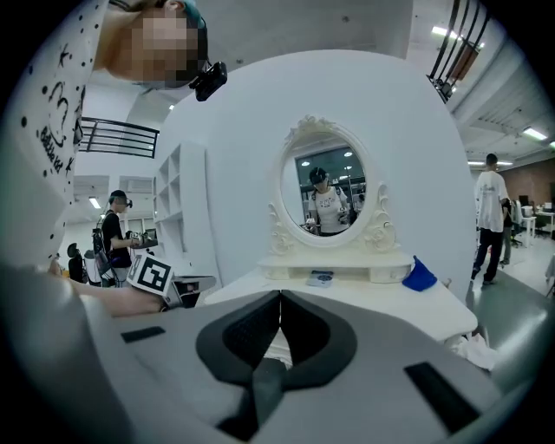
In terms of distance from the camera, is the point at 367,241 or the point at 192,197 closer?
the point at 367,241

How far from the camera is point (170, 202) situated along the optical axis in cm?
104.8

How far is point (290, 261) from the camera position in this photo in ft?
2.164

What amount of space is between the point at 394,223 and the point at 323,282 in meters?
0.425

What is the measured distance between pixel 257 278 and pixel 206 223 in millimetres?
734

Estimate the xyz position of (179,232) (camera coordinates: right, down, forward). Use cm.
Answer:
(-127.2, 10.8, 142.8)

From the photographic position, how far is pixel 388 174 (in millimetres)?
482

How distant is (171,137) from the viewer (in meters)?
1.610

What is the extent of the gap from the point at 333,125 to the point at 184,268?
5.002ft

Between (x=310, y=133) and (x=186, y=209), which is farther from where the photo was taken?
(x=186, y=209)

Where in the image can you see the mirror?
[325,186]

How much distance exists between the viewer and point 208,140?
108.0 cm

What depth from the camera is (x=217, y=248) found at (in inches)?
44.11

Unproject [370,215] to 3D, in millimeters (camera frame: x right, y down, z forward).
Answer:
(422, -41, 534)

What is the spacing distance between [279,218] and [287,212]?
5.4 cm

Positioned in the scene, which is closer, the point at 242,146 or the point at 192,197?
the point at 242,146

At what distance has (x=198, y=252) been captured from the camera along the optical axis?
39.25 inches

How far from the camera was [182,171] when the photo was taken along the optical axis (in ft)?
2.994
